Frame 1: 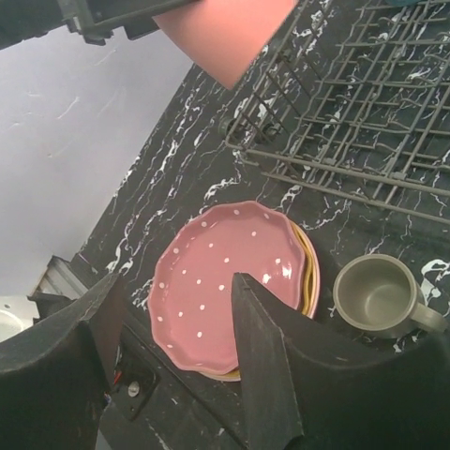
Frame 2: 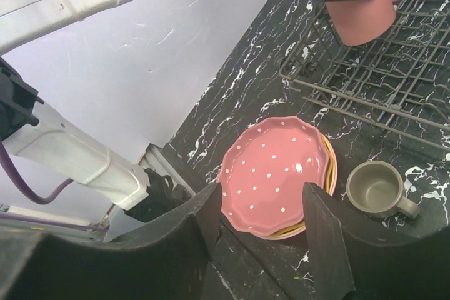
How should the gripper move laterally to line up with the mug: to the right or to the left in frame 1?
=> Right.
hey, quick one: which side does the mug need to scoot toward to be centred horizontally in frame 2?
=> Left.
